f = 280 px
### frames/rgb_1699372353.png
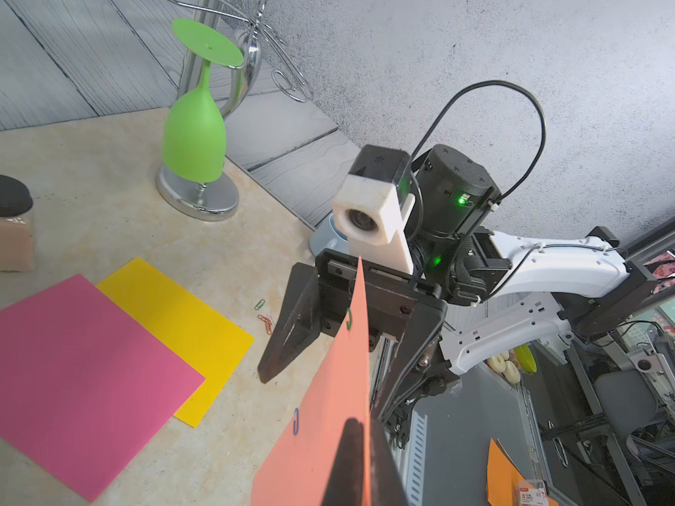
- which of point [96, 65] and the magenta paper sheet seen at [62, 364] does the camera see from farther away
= point [96, 65]
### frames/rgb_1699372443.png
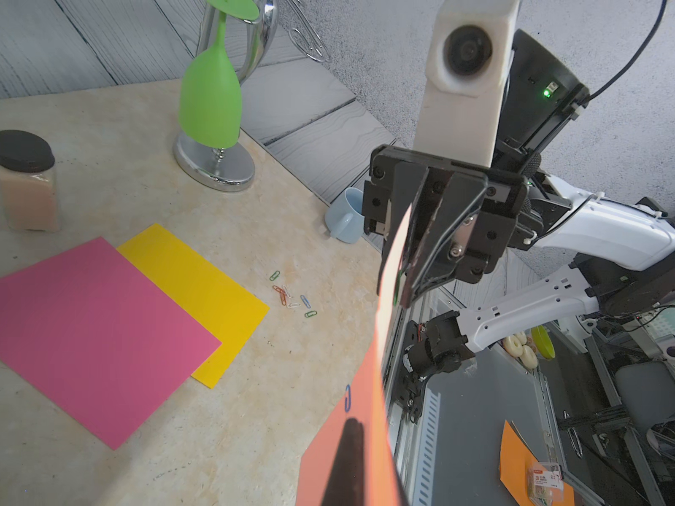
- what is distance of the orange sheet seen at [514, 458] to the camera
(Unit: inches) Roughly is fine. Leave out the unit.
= 23
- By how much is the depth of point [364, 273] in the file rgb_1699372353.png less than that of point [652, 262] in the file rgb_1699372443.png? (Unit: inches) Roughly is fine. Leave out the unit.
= 4
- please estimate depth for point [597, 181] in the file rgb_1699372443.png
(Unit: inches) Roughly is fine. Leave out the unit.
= 23
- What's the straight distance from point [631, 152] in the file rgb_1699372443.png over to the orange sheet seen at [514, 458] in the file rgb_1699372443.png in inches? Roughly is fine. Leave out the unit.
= 25
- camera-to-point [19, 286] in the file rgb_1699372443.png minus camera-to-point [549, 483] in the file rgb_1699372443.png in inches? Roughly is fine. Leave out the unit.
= -8
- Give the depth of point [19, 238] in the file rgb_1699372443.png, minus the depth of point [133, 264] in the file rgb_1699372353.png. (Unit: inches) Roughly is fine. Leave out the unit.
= -3
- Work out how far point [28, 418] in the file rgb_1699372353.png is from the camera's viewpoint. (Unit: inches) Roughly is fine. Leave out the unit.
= 11
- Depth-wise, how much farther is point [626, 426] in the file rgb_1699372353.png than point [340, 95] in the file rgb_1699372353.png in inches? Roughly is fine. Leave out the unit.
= 27
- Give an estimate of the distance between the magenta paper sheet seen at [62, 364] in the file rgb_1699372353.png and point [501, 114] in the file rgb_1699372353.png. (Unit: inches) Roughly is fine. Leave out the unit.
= 31
